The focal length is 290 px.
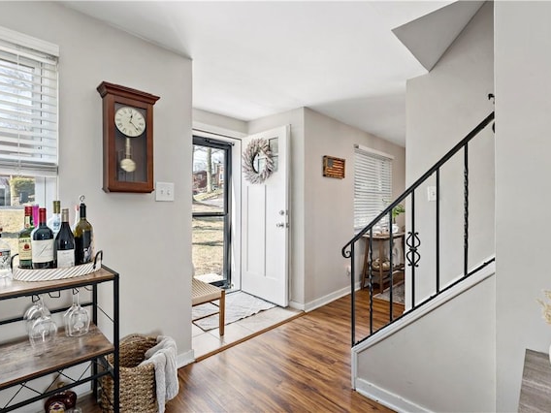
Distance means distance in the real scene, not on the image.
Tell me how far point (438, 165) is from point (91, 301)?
2.11m

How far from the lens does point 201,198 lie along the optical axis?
146 inches

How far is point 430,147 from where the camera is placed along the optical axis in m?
2.50

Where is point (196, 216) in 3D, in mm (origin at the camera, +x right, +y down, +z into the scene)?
(-994, 127, 3585)

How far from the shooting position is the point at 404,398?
168 cm

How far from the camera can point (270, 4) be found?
161 centimetres

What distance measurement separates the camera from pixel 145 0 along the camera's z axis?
1.55m

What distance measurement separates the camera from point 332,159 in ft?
12.0

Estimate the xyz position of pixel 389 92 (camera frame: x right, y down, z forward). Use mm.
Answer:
(1121, -1125, 2892)

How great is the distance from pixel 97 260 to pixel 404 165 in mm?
5362

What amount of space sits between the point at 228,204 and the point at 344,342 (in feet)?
7.34

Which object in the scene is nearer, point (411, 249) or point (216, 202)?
point (411, 249)

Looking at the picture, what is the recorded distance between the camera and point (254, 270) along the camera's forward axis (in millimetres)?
3688

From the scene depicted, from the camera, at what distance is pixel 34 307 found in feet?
4.54

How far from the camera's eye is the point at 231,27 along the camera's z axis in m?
1.80

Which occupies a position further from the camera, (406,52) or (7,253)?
(406,52)

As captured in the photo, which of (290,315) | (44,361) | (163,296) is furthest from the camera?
(290,315)

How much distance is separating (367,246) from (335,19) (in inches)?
126

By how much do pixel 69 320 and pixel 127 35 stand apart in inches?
68.1

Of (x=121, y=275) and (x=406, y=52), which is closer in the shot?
(x=121, y=275)

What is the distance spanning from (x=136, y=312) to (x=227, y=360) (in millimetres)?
818

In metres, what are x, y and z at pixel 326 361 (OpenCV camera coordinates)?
(0.39, 1.19, 2.24)

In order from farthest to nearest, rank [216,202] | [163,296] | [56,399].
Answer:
[216,202]
[163,296]
[56,399]
